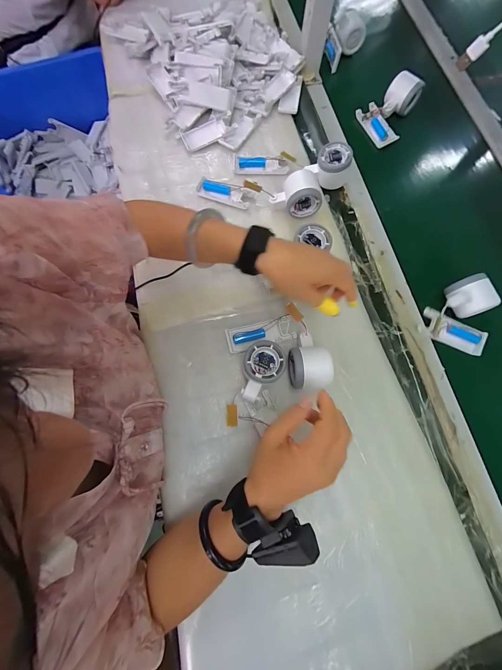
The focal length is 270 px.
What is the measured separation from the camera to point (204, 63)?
20.71 inches

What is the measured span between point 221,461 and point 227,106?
63.6cm

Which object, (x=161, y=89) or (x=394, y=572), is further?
(x=161, y=89)

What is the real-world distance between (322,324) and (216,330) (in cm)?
18.8

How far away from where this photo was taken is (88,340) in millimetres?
263

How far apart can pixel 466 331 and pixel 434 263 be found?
1.433 ft

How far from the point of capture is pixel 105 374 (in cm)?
28.8

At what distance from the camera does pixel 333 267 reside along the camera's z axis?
31.2cm

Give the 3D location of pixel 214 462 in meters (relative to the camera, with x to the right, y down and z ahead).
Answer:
(-0.052, 0.178, 0.380)

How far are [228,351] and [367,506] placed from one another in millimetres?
280

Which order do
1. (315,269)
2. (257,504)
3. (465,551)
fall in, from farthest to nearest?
1. (465,551)
2. (315,269)
3. (257,504)

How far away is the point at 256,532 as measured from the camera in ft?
0.870

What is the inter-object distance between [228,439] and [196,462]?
0.175 ft

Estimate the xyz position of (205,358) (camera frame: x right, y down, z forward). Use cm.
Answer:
(-6.9, 3.6, 41.2)

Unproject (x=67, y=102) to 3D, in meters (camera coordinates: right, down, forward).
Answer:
(-0.491, -0.622, 0.728)

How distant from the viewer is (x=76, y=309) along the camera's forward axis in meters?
0.251

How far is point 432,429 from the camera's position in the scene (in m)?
0.394

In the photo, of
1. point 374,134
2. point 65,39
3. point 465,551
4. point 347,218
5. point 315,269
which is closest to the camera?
point 315,269

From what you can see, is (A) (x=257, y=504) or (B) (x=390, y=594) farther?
(B) (x=390, y=594)

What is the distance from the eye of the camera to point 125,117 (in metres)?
0.538

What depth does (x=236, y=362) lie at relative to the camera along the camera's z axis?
16.15 inches

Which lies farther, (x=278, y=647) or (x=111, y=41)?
(x=111, y=41)

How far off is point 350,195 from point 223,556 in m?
0.588
